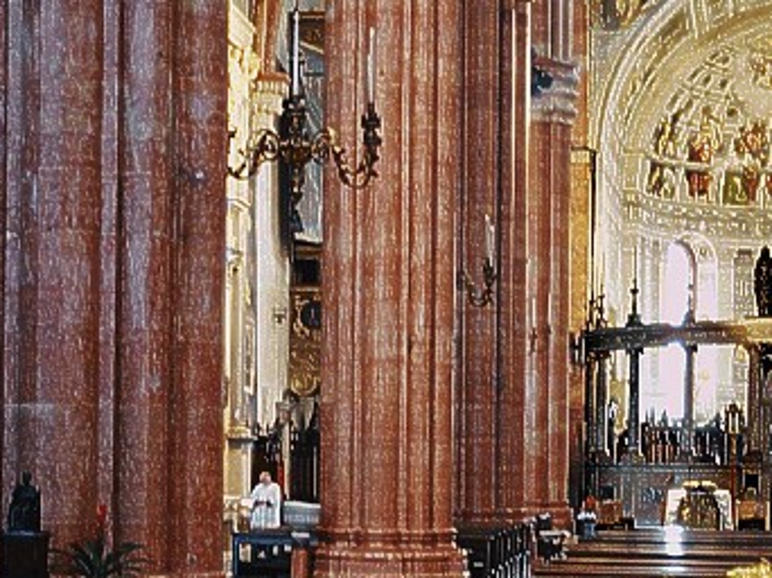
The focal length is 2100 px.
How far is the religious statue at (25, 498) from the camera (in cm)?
880.5
